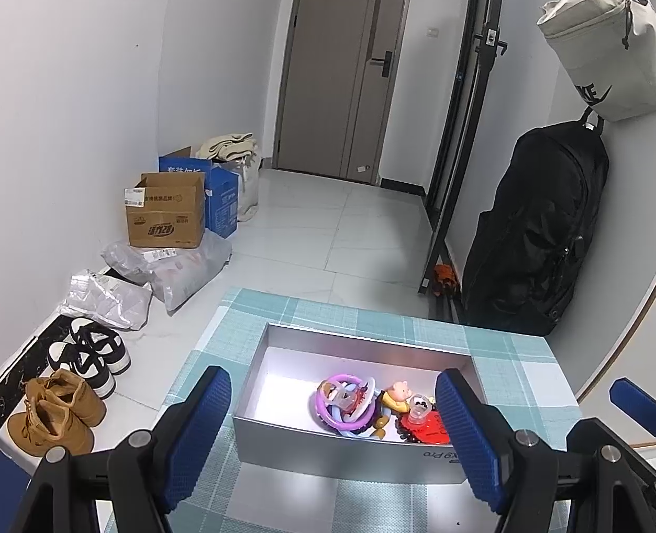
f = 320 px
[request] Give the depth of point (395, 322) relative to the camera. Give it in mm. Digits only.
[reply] 383
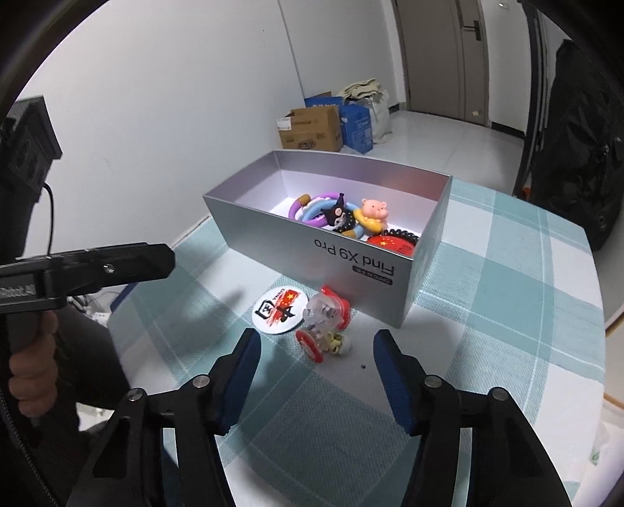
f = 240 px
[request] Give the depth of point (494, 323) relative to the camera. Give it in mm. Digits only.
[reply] 127
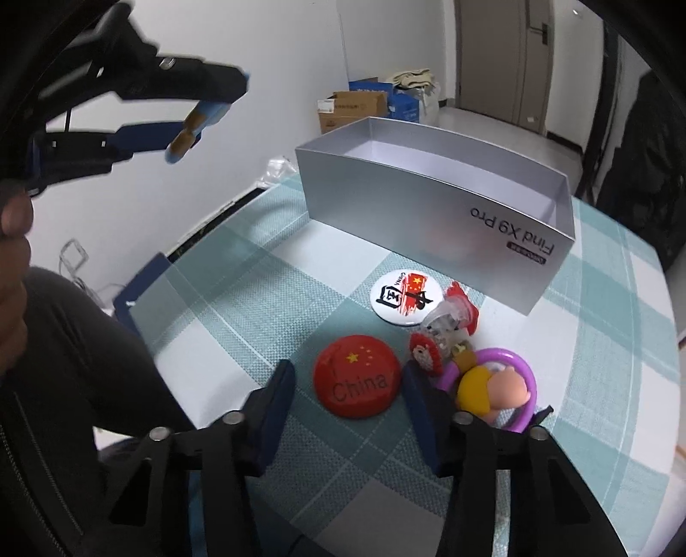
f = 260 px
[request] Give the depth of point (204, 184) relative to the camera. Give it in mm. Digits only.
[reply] 777
